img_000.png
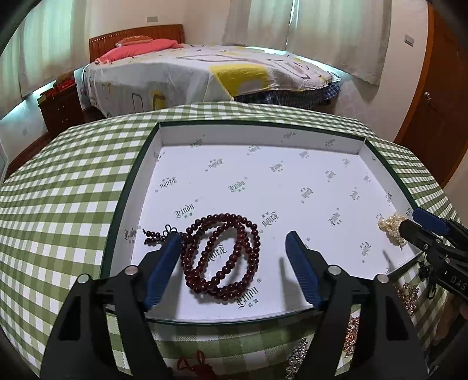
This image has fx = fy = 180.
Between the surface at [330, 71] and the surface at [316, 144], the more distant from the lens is the surface at [330, 71].
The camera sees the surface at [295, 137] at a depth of 9 inches.
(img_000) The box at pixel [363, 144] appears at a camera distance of 10 inches.
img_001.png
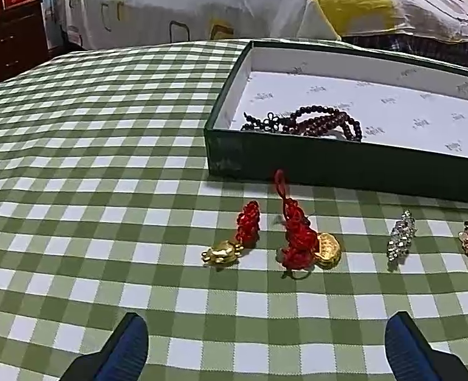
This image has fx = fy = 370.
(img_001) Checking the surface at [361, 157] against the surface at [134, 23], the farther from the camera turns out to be the surface at [134, 23].
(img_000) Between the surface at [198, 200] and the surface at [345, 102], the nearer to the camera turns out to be the surface at [198, 200].
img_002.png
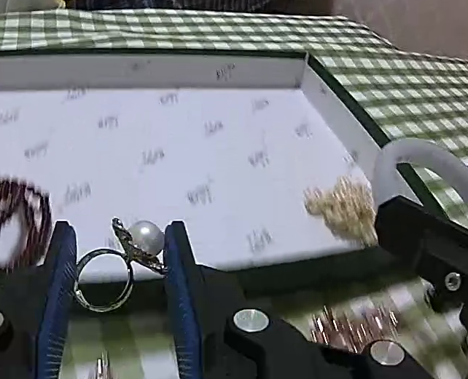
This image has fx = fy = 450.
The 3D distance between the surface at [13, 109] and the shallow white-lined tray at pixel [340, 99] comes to 10 inches.
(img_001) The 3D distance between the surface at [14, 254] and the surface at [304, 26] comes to 21 inches.
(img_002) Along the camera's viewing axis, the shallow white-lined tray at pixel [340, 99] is 14 inches out.
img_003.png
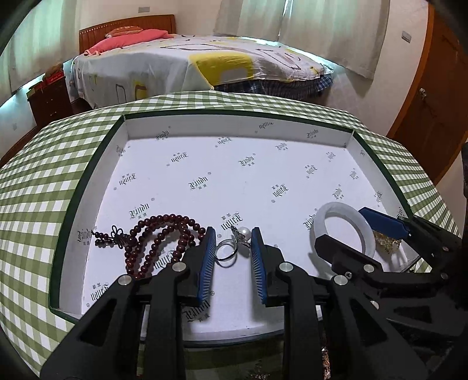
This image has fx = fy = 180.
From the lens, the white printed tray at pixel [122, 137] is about 7 inches away.
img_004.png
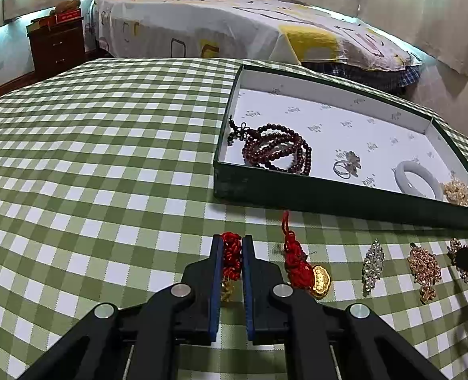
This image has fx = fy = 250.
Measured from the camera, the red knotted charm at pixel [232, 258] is 4 inches away.
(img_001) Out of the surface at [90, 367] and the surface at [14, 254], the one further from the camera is the surface at [14, 254].
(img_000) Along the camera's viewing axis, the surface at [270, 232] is 6 inches out.
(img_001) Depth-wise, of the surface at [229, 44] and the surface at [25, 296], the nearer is the surface at [25, 296].
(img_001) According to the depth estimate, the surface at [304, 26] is 22 inches from the camera.
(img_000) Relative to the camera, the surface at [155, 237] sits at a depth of 5 inches.
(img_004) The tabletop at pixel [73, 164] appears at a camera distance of 8 inches.
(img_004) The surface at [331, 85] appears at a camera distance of 12 inches.
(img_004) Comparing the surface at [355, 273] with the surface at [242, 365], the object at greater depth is the surface at [355, 273].
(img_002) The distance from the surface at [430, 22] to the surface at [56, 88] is 65 inches.
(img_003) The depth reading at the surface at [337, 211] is 6 inches.
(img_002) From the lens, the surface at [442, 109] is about 18 inches away.
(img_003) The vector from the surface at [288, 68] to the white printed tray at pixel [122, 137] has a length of 30 inches.
